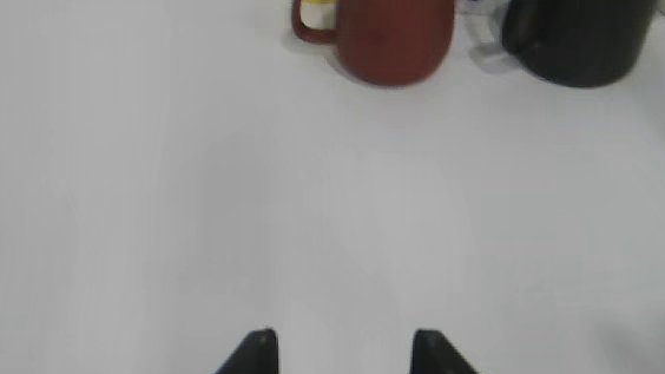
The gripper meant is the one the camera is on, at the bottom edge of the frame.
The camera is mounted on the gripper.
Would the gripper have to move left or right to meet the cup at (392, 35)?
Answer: right
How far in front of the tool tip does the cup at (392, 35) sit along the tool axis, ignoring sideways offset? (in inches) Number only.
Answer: 12.4
